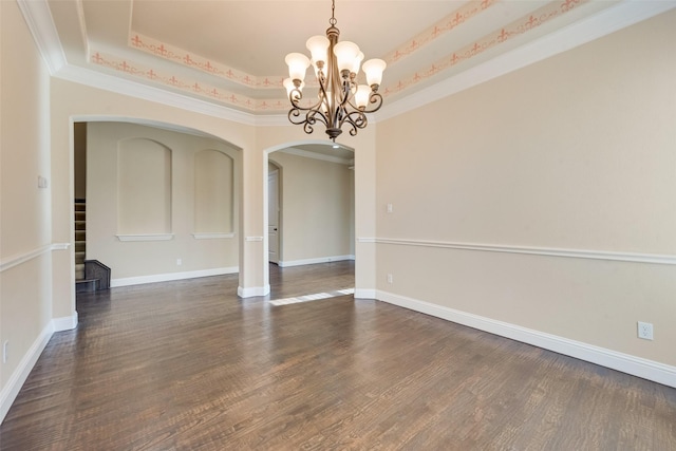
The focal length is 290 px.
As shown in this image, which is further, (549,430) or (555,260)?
(555,260)

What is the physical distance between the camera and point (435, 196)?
3.51 m

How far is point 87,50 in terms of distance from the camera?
274cm

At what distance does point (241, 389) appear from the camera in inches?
78.8

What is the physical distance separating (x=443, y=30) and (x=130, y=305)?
4.85 m

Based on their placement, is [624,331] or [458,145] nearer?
[624,331]

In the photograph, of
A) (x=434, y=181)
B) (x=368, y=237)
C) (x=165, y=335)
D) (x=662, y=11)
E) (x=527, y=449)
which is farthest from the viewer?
(x=368, y=237)

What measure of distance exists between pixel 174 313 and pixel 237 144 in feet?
7.84

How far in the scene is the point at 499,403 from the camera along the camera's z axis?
185cm

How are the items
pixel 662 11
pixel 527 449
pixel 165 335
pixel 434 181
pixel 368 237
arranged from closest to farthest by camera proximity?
pixel 527 449 → pixel 662 11 → pixel 165 335 → pixel 434 181 → pixel 368 237

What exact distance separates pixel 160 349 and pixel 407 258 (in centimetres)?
287

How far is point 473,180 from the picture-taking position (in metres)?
3.14

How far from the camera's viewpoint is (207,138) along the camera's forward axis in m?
5.81

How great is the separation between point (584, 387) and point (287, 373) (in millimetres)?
2096

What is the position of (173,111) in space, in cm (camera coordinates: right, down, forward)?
(-204, -142, 365)

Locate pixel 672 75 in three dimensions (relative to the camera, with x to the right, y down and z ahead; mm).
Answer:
(2297, -1031, 2018)

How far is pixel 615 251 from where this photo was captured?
2.27 m

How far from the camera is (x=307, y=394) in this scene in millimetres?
1940

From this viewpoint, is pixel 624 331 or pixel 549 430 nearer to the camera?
pixel 549 430

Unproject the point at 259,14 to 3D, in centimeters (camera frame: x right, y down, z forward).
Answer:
(-69, -186, 259)

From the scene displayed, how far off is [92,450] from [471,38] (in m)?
4.00

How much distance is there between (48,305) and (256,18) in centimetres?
339

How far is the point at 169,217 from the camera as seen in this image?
18.1ft
